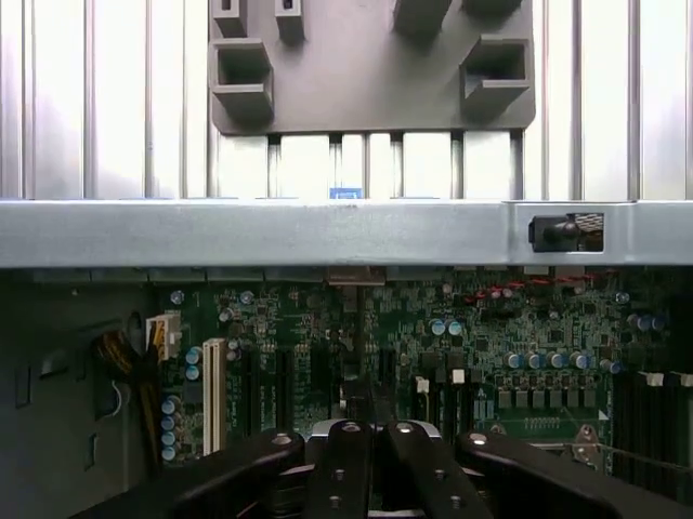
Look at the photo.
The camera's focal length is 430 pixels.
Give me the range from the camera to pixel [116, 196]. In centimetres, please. 27.6
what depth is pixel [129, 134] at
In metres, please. 0.278
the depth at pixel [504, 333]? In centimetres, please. 25.9
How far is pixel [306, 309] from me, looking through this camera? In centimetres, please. 25.8
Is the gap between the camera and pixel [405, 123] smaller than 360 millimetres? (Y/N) Y
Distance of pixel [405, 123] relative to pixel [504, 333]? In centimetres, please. 14.6
